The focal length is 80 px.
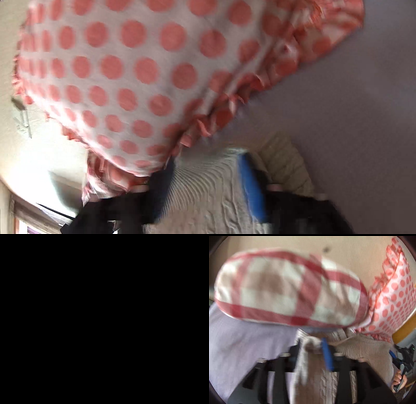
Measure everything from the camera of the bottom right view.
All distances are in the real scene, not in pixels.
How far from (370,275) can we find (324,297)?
0.809ft

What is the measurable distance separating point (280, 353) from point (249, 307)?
0.098 m

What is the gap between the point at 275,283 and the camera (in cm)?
10.0

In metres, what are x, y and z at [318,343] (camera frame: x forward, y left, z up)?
(0.113, -0.009, -0.033)

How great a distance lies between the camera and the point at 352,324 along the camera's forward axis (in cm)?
18.4

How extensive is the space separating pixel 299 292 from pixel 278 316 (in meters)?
0.055

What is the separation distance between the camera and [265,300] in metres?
0.105

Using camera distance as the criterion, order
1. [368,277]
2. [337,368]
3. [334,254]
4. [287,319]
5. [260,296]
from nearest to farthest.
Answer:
1. [337,368]
2. [260,296]
3. [287,319]
4. [334,254]
5. [368,277]

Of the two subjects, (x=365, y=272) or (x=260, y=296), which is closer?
(x=260, y=296)

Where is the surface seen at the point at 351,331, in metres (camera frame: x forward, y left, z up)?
(0.220, -0.121, -0.033)

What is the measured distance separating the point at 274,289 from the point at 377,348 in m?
0.384

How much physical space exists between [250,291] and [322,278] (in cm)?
12.3

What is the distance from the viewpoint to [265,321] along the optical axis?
13.5 centimetres

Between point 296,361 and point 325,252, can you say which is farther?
point 325,252

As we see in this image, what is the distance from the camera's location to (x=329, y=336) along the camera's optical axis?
0.191 meters

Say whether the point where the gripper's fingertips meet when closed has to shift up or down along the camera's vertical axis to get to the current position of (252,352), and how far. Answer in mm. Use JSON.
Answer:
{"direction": "down", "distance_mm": 23}

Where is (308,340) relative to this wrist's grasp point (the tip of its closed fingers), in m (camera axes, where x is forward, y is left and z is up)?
(-0.018, 0.004, 0.007)

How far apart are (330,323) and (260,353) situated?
0.512 ft

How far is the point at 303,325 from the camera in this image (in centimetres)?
15.9

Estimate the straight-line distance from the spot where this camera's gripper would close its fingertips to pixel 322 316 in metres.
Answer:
0.051

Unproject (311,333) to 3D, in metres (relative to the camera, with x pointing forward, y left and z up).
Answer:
(0.178, 0.001, -0.030)

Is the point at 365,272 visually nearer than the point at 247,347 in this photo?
No

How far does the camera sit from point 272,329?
0.150 meters

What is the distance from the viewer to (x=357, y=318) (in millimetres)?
172

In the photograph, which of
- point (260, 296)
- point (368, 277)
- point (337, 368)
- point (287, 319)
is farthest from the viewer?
point (368, 277)

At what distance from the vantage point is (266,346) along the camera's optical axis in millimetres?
125

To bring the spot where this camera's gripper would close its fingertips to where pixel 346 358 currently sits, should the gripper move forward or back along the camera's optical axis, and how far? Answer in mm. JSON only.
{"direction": "back", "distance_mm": 59}
